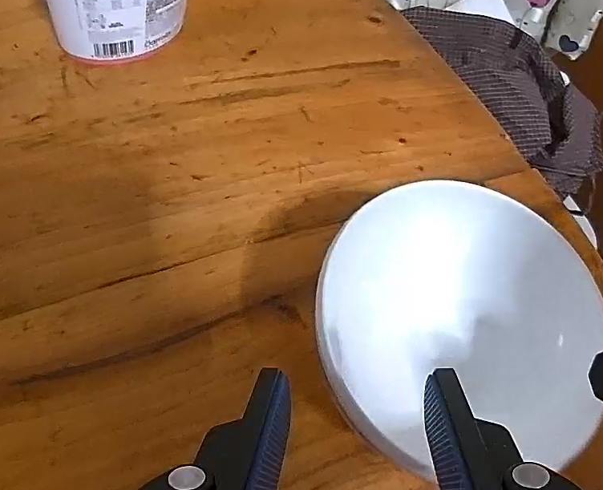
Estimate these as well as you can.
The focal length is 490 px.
- Judge whether the surface at <173, 101> lies more than 45 cm away from the camera. Yes or no?
- no
- Say the depth of the surface at <488, 54>. (Unit: centimetres) Use a full sentence.
- The depth of the surface at <488, 54> is 60.6 cm.
- is the surface at <26, 325> closer than 30 cm to the camera
Yes or no?
- yes
- what depth is the surface at <44, 199> at
(Unit: centimetres) Use a full sentence.
- The camera is separated from the surface at <44, 199> by 21.9 cm.
- Give the depth of the surface at <154, 147> relative to the camera. (Unit: centimetres) Use a full sentence.
- By my estimate, the surface at <154, 147> is 24.7 cm from the camera.
- Let me know the depth of the surface at <120, 460>. (Unit: centimetres) Use a full sentence.
- From where the picture was taken, the surface at <120, 460> is about 16.4 cm away.
- depth of the surface at <129, 322>
(Unit: centimetres) Use a full sentence.
- Along the camera's viewing axis, the surface at <129, 322> is 19.5 cm out.
